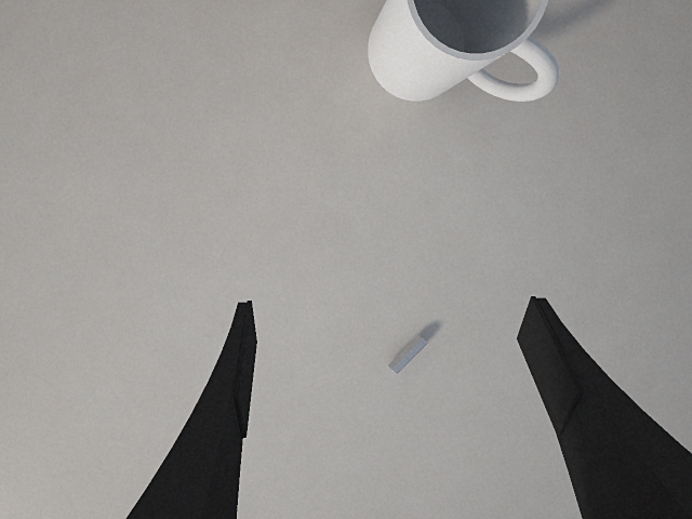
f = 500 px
<question>Camera distance of the spot at (320, 260), in inches? Round it.</question>
<answer>It's 14 inches away.</answer>
<question>Tell me how far into the scene the spot at (404, 500) sits, measured from the camera. Measure in inches. Round it.</question>
<answer>Looks like 15 inches.</answer>
<question>For this image, determine the depth of the spot at (342, 117). Measure in inches. Round it.</question>
<answer>13 inches, roughly.</answer>
<question>which of the mug at (462, 29) and the spot at (545, 0) does the camera see from farther away</question>
<answer>The mug at (462, 29), I'd say.</answer>
<question>Quick check: how far is the mug at (462, 29) from the spot at (681, 231), in inches? Round it.</question>
<answer>Best guess: 8 inches.</answer>
